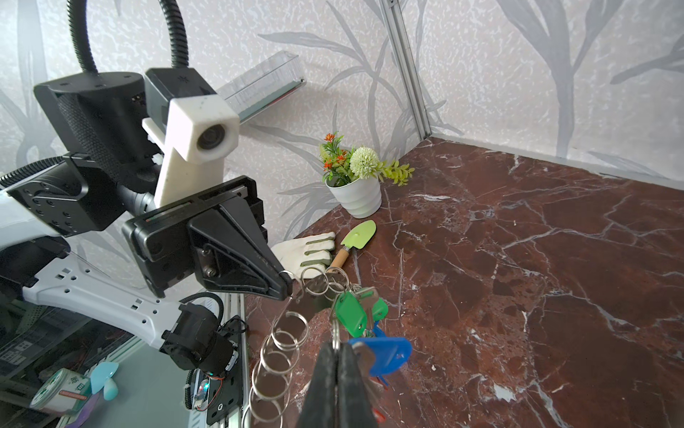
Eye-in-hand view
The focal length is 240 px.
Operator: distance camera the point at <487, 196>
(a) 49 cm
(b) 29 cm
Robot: a
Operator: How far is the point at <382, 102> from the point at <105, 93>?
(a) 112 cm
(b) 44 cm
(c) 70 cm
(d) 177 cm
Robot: c
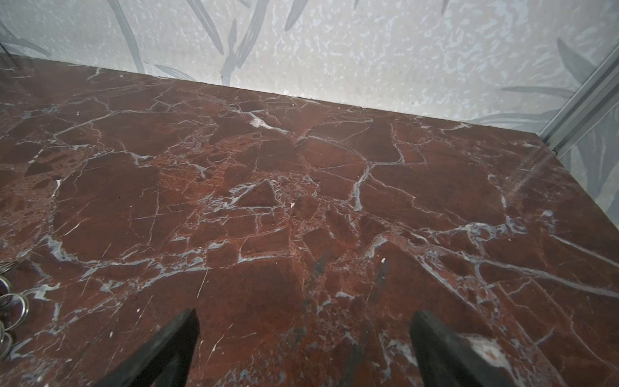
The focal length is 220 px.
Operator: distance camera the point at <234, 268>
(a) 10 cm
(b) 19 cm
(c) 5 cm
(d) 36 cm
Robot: b
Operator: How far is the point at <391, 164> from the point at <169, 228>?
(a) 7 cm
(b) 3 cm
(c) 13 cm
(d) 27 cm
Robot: d
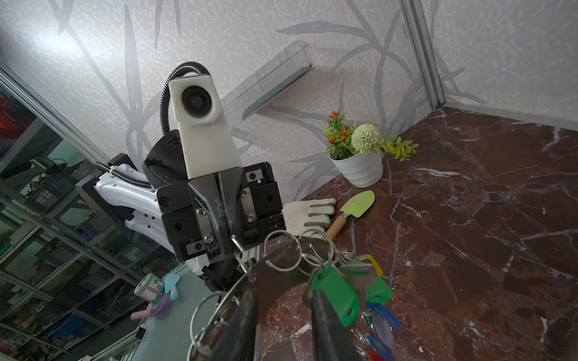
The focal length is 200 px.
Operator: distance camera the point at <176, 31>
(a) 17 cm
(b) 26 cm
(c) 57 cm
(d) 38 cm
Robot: c
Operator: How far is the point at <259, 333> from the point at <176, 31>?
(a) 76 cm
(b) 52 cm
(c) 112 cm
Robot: a
